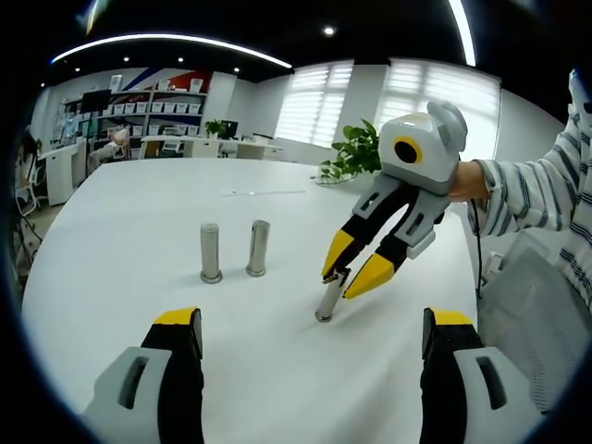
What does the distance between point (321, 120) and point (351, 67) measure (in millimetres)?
1185

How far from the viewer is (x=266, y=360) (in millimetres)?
130

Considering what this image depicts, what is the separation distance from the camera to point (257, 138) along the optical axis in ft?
11.808

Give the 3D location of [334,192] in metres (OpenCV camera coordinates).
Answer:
(0.099, -0.130, 0.751)

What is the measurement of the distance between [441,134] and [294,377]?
0.231 metres

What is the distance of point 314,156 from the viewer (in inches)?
132.57

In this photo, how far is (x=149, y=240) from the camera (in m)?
0.213

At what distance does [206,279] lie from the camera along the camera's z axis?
0.618 ft

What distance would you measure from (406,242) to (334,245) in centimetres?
6.7

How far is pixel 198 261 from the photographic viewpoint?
0.702 ft

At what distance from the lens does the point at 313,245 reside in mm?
328

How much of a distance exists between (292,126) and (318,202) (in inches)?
146.98

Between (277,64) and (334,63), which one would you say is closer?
(334,63)

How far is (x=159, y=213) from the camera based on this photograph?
0.284m

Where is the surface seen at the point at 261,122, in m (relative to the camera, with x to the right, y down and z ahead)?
(-1.217, -2.651, 4.407)

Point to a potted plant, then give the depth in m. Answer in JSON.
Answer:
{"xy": [357, 153], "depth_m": 0.830}

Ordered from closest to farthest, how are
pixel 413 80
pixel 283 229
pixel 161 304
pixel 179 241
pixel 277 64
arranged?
1. pixel 161 304
2. pixel 179 241
3. pixel 283 229
4. pixel 413 80
5. pixel 277 64

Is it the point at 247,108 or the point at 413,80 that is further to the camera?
the point at 247,108
